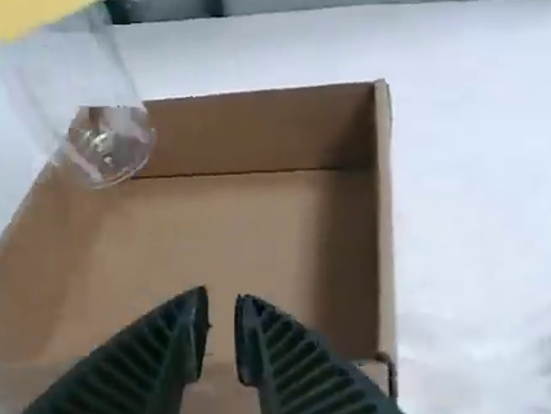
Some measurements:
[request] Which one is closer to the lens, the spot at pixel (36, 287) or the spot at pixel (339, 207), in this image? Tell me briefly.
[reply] That's the spot at pixel (36, 287).
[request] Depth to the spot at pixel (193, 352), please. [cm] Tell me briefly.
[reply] 12.4 cm or so.
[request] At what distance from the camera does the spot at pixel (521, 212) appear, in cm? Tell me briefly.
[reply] Roughly 28.1 cm.
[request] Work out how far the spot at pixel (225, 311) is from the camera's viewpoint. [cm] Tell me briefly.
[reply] Its depth is about 25.6 cm.
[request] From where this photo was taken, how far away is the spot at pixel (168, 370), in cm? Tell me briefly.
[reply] The spot at pixel (168, 370) sits about 10.8 cm away.
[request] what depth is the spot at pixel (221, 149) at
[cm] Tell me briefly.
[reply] About 32.1 cm.
